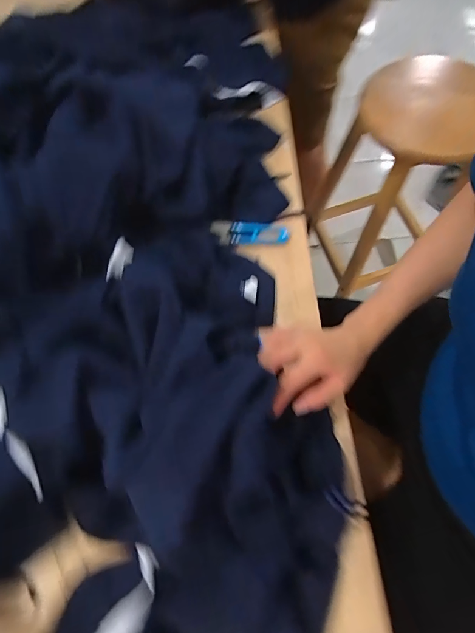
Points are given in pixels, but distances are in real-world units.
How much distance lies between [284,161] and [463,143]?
1.432 feet

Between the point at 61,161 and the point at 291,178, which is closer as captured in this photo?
the point at 61,161

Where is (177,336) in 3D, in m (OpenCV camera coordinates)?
(-0.061, 0.020, 0.363)

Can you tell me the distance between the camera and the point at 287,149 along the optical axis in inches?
21.94

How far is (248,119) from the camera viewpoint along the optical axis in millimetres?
577

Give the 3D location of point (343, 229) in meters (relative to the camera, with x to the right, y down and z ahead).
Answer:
(0.394, -0.324, 1.334)

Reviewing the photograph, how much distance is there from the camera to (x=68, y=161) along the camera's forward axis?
368mm

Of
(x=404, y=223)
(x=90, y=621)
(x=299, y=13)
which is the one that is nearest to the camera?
(x=90, y=621)

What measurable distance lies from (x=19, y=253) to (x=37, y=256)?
0.015m

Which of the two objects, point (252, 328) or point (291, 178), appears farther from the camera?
point (291, 178)

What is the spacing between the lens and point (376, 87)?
0.742 m

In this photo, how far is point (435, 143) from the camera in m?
0.731

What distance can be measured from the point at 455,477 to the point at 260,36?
0.743 metres

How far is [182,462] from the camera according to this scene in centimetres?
31.2

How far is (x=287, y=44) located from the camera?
0.664 metres

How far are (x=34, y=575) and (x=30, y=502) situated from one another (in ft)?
0.280

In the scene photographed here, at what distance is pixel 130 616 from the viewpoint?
30.8cm

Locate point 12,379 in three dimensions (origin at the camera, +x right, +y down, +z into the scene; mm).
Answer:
(-215, 60, 343)

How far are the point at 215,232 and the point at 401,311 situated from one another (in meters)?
0.270

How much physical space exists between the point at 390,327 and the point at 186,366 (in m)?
0.230

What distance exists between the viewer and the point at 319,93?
81.5 cm

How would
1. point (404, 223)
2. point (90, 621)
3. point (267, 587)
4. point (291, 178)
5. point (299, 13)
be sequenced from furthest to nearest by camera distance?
1. point (404, 223)
2. point (299, 13)
3. point (291, 178)
4. point (90, 621)
5. point (267, 587)

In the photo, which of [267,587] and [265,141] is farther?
[265,141]
